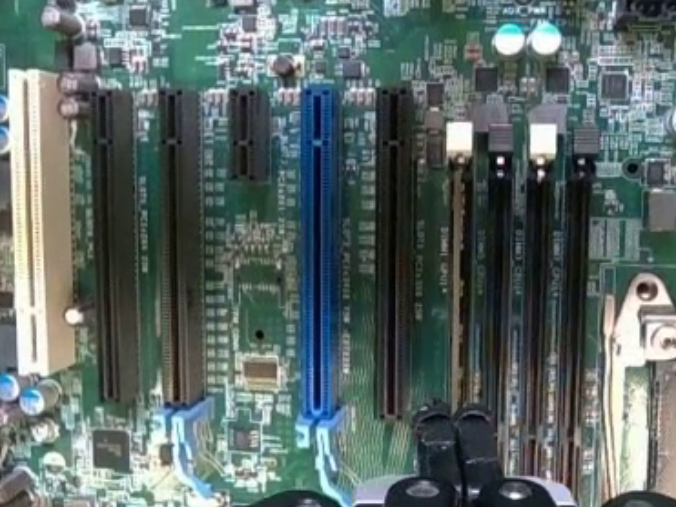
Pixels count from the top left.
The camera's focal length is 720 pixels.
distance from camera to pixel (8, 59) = 0.217 m
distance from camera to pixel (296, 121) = 0.201 m
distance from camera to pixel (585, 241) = 0.185 m
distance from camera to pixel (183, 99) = 0.198 m
